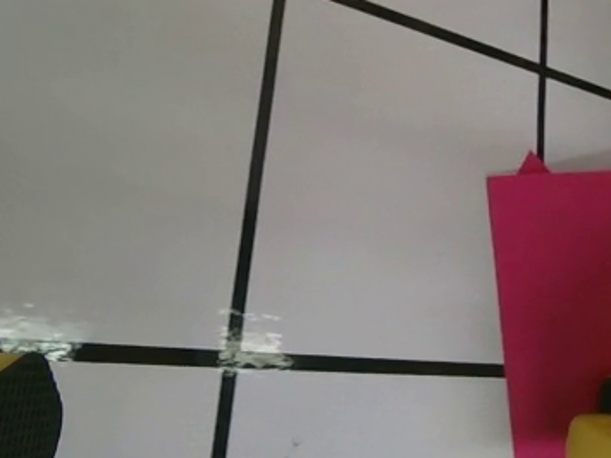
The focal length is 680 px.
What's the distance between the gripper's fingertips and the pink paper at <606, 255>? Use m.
~0.160 metres

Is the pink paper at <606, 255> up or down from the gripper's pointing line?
down

